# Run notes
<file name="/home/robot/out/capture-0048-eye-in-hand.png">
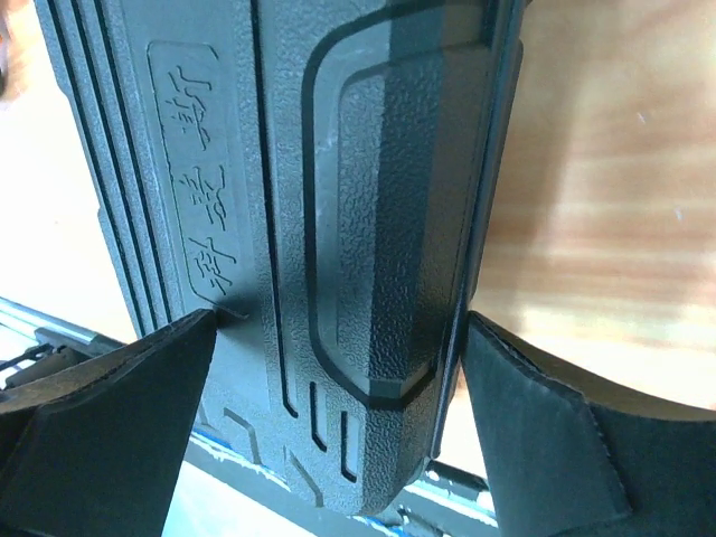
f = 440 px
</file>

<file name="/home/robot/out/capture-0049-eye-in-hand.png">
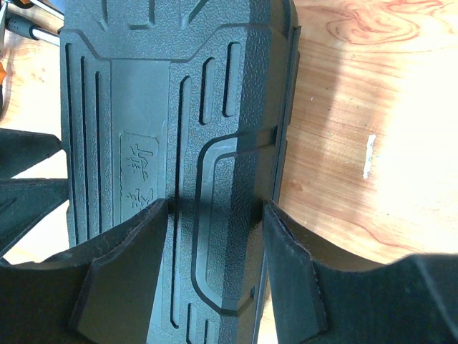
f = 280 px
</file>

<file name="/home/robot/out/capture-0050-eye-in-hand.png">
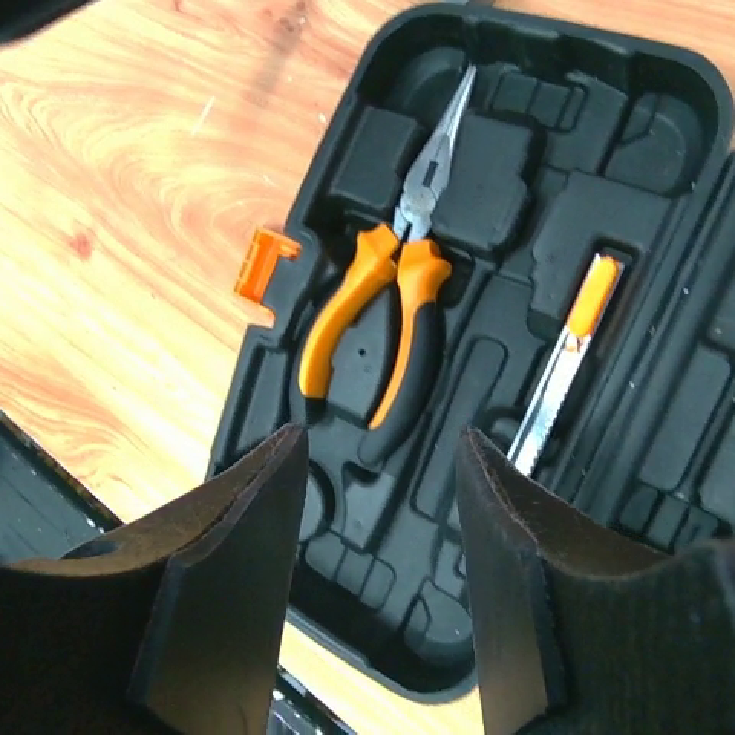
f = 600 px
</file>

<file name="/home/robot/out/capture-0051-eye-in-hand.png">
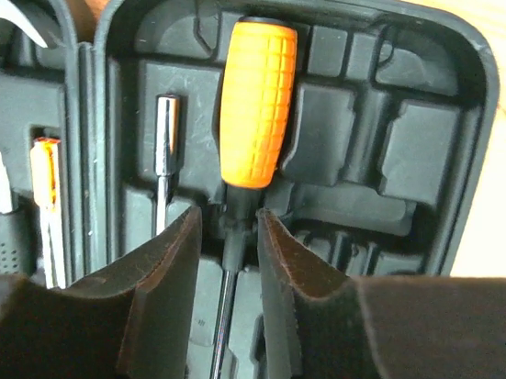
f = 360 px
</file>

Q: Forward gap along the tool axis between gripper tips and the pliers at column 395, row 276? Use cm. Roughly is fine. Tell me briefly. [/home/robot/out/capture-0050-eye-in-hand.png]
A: The pliers at column 395, row 276 are 11 cm ahead.
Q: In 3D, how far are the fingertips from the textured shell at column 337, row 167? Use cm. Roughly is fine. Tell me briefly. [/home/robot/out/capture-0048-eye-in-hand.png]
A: That's about 7 cm.
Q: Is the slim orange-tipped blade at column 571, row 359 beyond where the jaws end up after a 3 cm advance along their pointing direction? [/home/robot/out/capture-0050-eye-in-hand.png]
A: Yes
